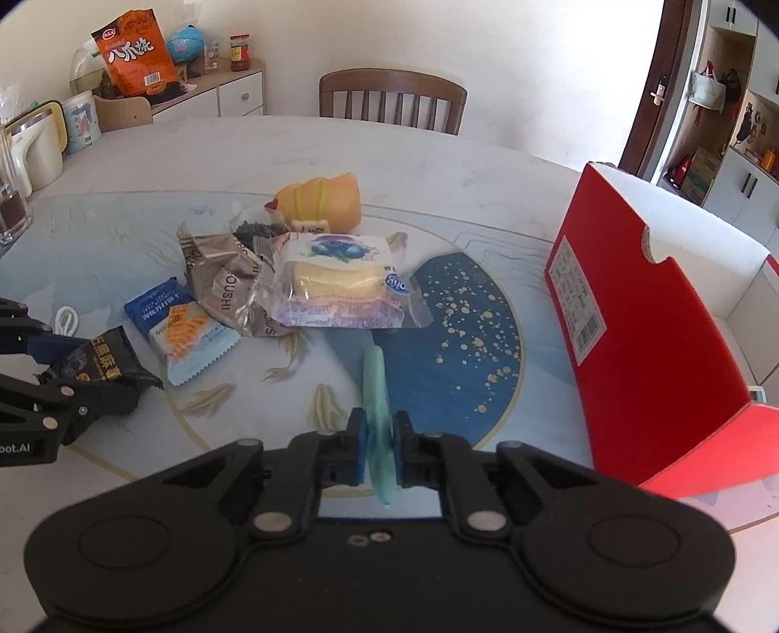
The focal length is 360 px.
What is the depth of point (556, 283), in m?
0.26
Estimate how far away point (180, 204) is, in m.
0.32
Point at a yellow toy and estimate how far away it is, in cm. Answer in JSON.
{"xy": [320, 205], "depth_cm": 25.8}
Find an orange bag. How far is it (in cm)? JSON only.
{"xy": [139, 80], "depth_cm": 52.2}
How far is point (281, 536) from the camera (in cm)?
5.0
